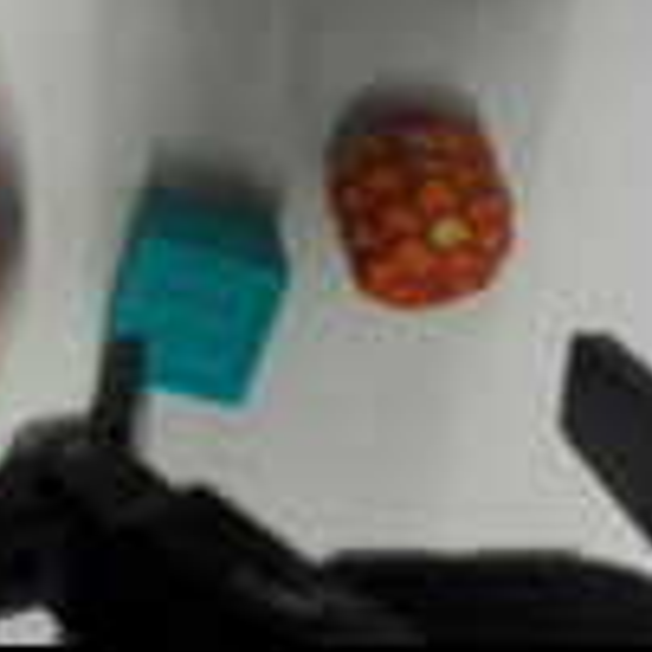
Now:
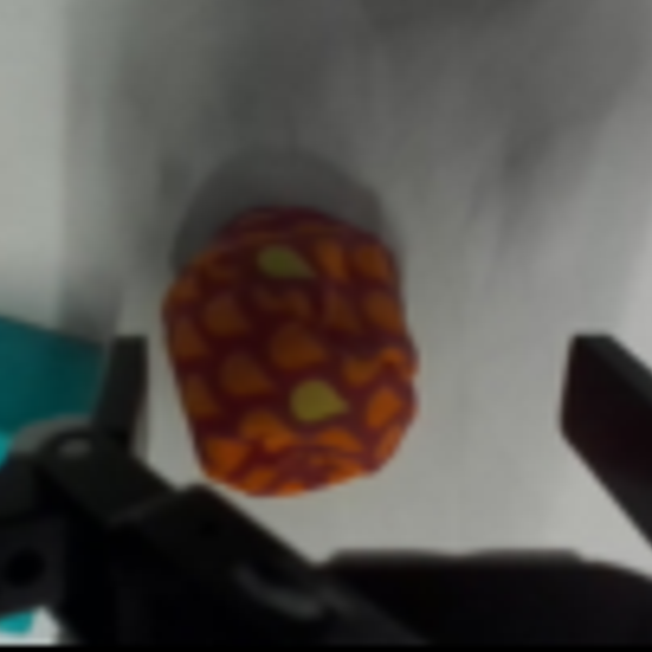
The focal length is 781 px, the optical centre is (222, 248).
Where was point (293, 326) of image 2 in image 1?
[434, 180]
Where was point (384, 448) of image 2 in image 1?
[491, 270]
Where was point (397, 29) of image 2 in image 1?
out of view
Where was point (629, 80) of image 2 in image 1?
out of view
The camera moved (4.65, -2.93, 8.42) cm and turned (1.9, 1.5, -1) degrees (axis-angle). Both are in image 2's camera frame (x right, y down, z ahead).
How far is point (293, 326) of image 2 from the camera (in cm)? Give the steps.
Same point in image 1: (434, 180)
Lens distortion: small
With the camera's turn undone = (434, 180) rotated by (-1.9, -1.5, 1) degrees = (413, 210)
Disparity in x = 413 - 293 = 120 px
Pixels from centre = 413 - 222 = 191 px
Depth = (focal length × move right - pixels from centre × move ahead) / disparity = (781 × 4.65 - 191 × 8.42) / 120 = (3631.65 - 1608.22) / 120 = 2023.43 / 120 = 16.9 cm
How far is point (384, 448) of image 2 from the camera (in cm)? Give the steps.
Same point in image 1: (491, 270)
Lens distortion: small
With the camera's turn undone = (491, 270) rotated by (-1.9, -1.5, 1) degrees = (468, 300)
Disparity in y = 300 - 448 = -148 px
Pixels from centre = 300 - 248 = 52 px
Depth = (focal length × move down - pixels from centre × move ahead) / disparity = (781 × (-2.93) - 52 × 8.42) / (-148) = (-2288.33 - 437.84) / (-148) = -2726.17 / (-148) = 18.4 cm
